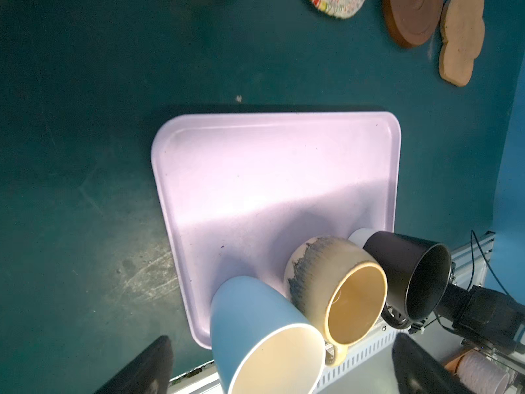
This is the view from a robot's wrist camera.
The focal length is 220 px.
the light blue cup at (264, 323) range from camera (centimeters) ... 16.1
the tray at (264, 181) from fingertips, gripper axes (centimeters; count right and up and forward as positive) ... (-1.5, 1.5, 16.2)
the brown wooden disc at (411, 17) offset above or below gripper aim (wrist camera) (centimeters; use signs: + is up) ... 17.2
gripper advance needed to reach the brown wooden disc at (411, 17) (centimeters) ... 28.3
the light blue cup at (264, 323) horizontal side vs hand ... left
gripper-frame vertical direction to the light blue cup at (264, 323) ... down
